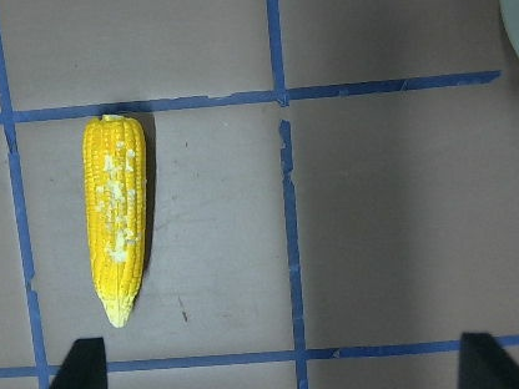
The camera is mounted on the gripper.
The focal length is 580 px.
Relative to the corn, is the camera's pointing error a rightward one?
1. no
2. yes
2.
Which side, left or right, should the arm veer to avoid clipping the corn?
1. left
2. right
2.
